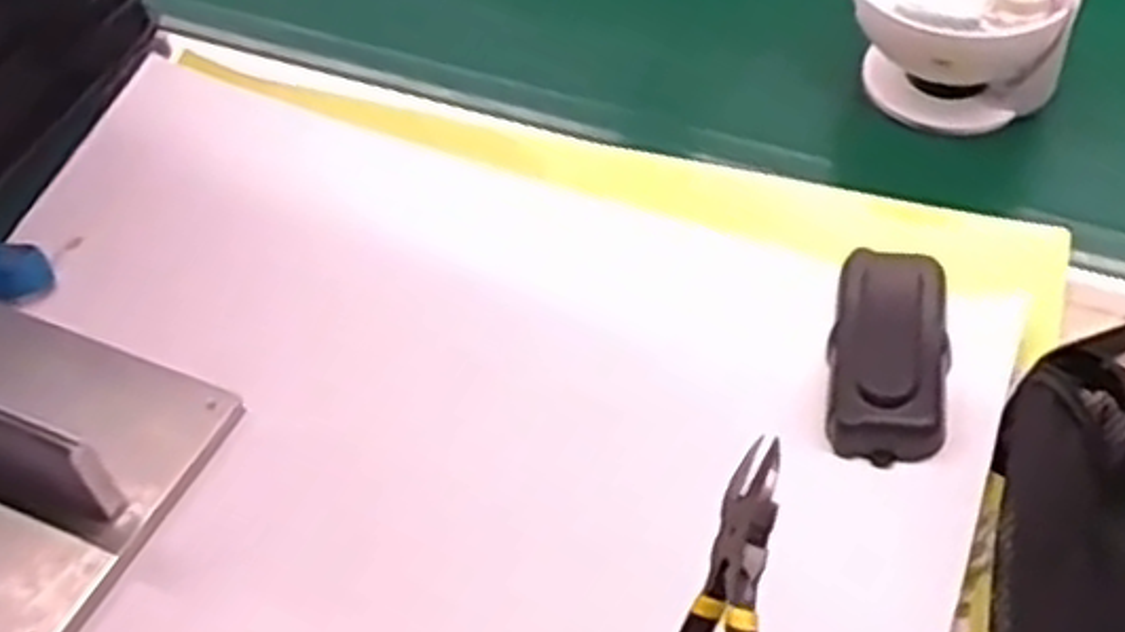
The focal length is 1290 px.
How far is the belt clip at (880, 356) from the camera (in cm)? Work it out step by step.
Edges: (890, 251), (886, 466)
Physical size: about 9.8 cm
Size in the image = sqrt((890 - 886)^2 + (466 - 251)^2) = 215 px
Distance from the camera = focal length * physical size / size in the image = 1290 * 9.8 / 215 = 58.8 cm
